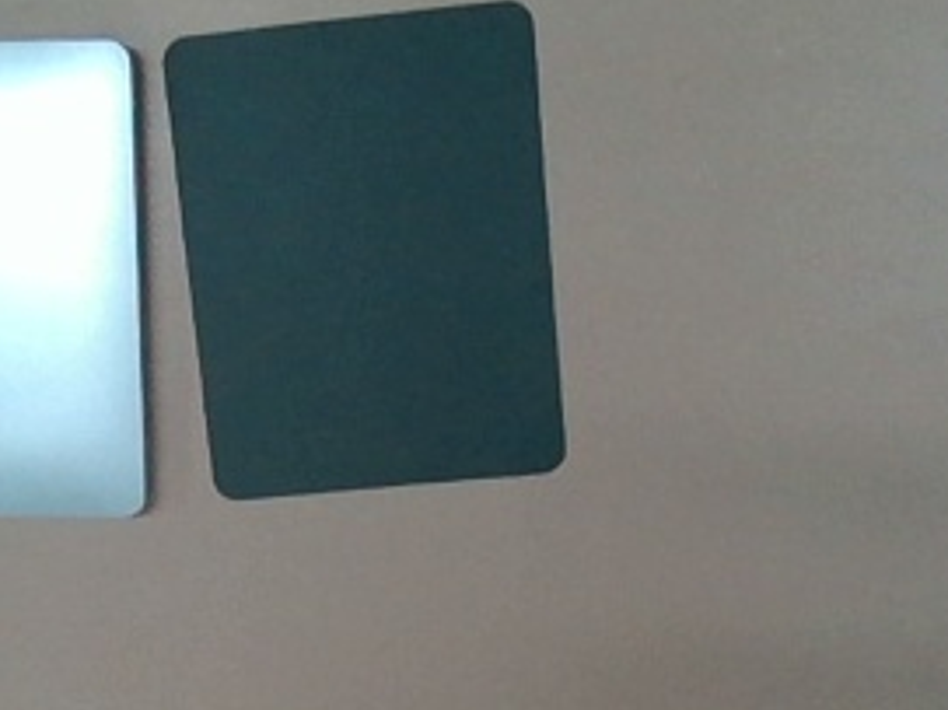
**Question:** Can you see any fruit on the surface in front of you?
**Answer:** No, there is no fruit in view.

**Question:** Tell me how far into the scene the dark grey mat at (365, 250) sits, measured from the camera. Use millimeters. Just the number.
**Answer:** 610

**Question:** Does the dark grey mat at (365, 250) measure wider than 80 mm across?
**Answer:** Yes

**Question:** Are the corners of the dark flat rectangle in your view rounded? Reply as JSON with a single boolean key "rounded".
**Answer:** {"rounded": true}

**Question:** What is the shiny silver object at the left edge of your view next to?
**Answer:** A dark rectangular mat

